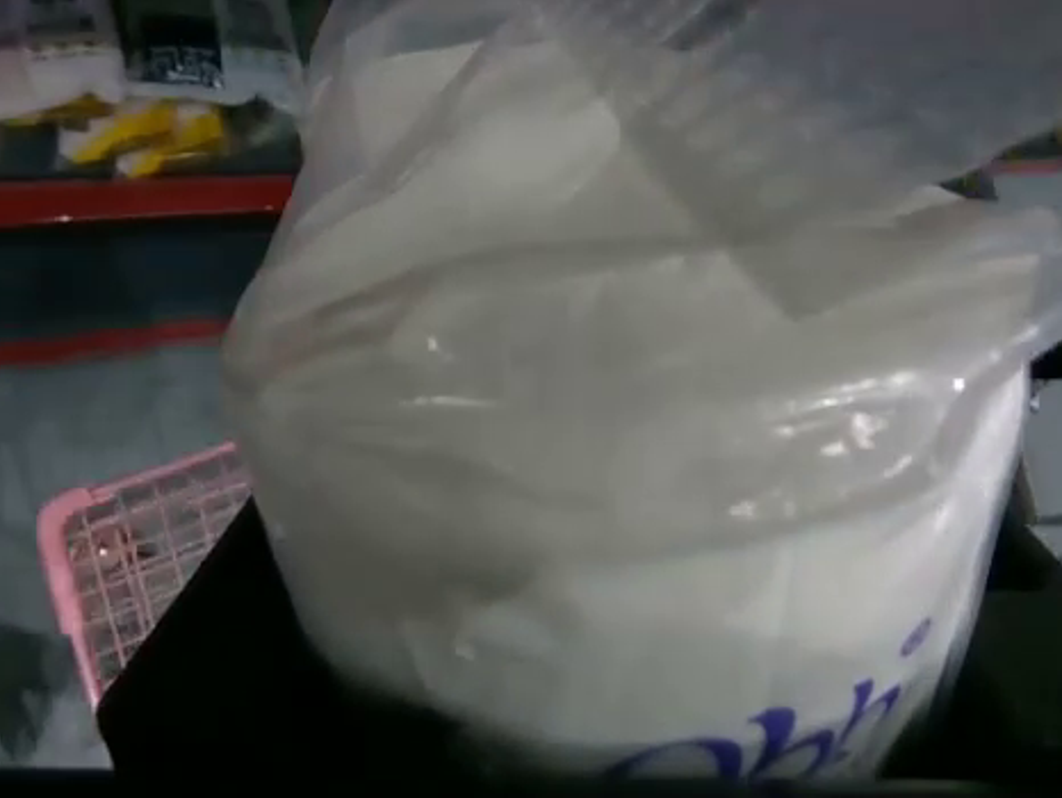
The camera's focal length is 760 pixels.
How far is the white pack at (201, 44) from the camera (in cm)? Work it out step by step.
Actual size ≈ 13.7 cm
Edge pixels: (128, 44), (295, 44)
Size in pixels = 295 - 128 = 167 px
Distance from the camera = focal length * actual size / size in pixels = 760 * 13.7 / 167 = 62.3 cm
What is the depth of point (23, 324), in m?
0.969
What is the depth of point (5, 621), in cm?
99.5
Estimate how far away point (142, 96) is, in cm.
63.2
